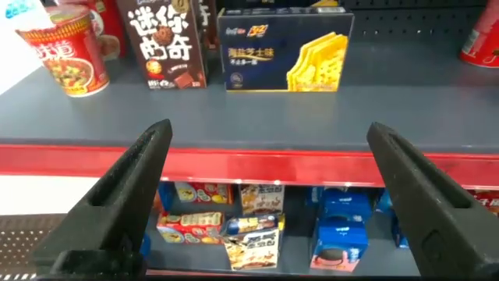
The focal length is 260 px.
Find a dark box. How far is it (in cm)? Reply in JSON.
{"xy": [284, 43], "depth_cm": 30.2}
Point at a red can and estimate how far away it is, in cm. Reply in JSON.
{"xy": [480, 49], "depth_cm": 38.6}
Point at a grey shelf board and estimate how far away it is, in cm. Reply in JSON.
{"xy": [411, 89], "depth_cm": 35.3}
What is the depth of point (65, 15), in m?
0.306
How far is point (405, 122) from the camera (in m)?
0.306
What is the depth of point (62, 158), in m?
0.290
